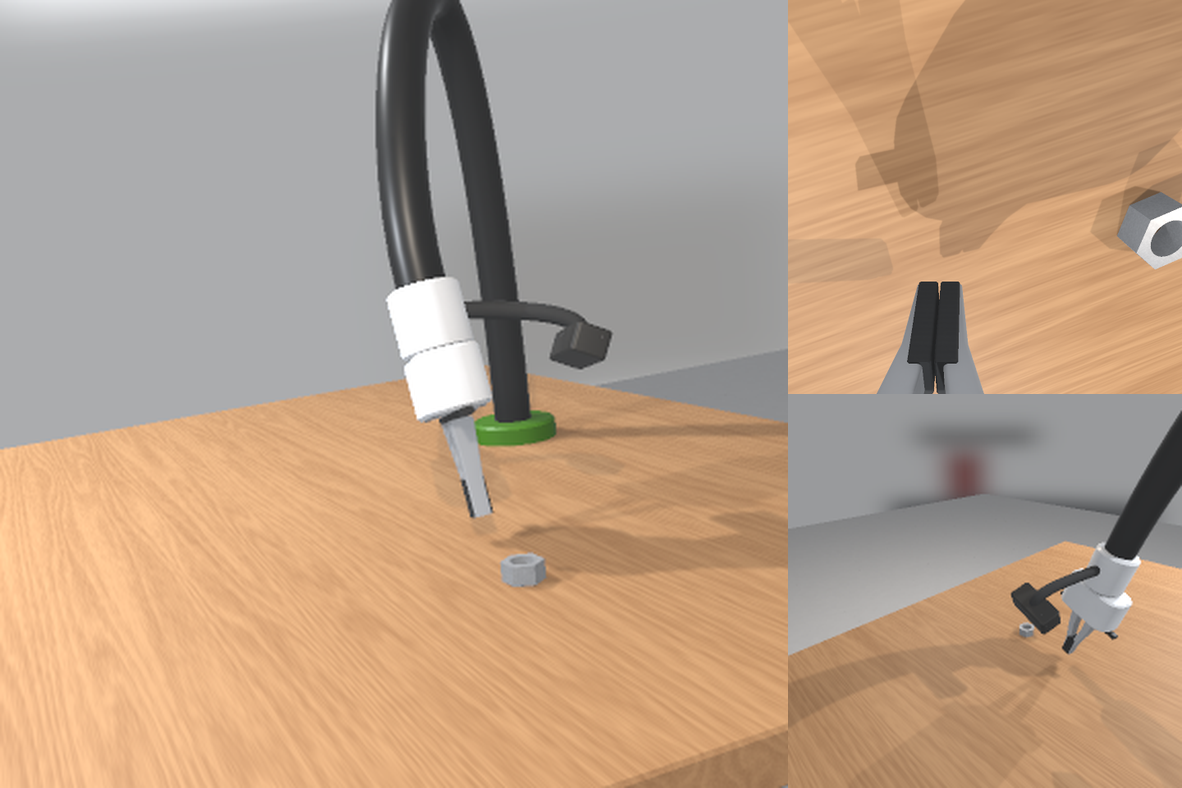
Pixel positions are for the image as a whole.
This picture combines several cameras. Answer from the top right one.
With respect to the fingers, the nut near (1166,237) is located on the right.
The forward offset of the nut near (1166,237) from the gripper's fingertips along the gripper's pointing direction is 1.5 in.
